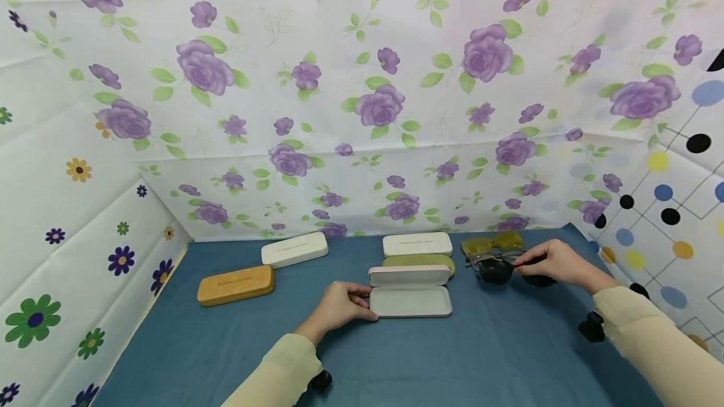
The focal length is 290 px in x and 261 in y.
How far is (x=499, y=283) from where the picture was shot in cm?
56.2

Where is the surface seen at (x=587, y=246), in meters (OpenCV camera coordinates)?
(0.535, 0.114, 0.682)

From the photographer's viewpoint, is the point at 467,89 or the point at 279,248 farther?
the point at 279,248

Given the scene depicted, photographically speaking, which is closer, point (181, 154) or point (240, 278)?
point (181, 154)

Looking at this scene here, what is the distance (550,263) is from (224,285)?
656 millimetres

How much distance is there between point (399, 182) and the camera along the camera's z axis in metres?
0.619

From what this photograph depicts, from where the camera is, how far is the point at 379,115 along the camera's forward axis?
1.709 feet

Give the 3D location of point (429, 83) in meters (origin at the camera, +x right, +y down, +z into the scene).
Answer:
(0.114, -0.226, 0.484)

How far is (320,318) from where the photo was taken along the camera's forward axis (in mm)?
495

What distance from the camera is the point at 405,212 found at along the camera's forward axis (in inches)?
26.77

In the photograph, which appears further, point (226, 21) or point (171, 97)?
point (171, 97)

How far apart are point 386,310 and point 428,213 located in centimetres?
26.3

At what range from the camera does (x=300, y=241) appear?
71.6 centimetres

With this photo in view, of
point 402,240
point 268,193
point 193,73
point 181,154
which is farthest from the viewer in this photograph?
point 402,240

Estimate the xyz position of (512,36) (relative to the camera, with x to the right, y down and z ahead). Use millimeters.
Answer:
(229, -283, 437)

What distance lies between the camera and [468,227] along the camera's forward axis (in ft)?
2.428

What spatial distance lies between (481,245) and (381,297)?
279 millimetres

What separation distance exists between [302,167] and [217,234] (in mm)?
346

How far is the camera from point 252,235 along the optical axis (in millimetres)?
756

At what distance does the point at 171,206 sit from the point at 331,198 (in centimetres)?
37.4

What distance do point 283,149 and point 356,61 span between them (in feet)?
0.739

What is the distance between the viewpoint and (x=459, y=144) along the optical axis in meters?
0.563

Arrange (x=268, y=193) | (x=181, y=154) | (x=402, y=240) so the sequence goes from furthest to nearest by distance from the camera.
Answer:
(x=402, y=240) → (x=268, y=193) → (x=181, y=154)
